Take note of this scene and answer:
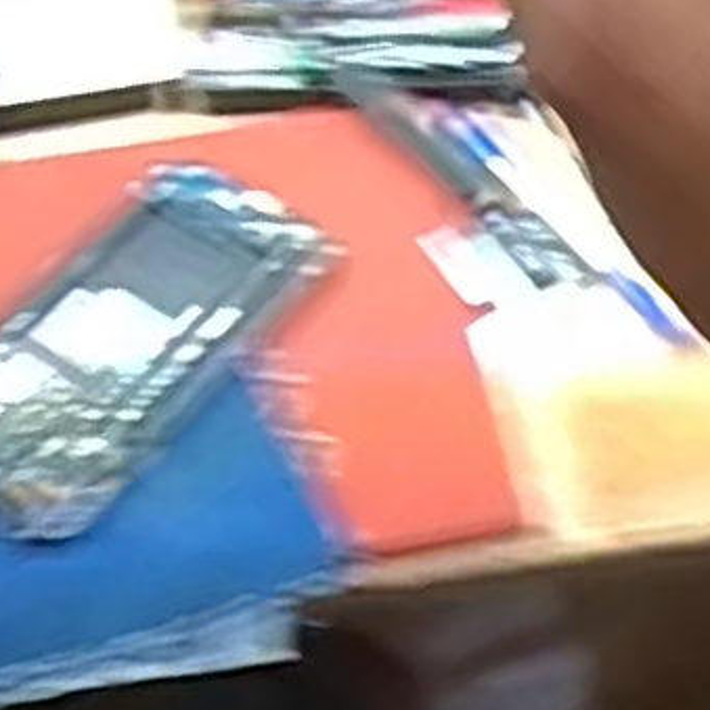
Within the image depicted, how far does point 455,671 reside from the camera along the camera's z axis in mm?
896

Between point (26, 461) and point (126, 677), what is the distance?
8.3 cm

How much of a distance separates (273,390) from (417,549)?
0.076 meters

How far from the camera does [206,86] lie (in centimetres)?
60.1

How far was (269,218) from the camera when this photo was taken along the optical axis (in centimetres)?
53.4

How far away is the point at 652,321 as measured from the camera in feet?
1.679

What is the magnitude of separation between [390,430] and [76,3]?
290 mm

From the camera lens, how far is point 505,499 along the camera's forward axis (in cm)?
46.7

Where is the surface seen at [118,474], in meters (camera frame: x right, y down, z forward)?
(-0.078, 0.039, 0.479)

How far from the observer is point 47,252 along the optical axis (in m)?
0.542

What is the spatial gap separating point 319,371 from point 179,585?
3.57 inches

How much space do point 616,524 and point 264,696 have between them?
22.73 inches

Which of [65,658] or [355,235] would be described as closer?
[65,658]

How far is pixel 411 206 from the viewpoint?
0.547 m

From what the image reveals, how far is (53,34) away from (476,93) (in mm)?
201

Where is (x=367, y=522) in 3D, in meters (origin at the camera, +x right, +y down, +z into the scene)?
(0.004, 0.053, 0.464)

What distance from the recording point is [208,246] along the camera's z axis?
1.739 feet

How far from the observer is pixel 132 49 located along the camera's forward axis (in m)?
0.621

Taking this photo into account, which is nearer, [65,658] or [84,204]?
[65,658]

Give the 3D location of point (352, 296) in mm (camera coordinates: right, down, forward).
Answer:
(-1, -21, 517)
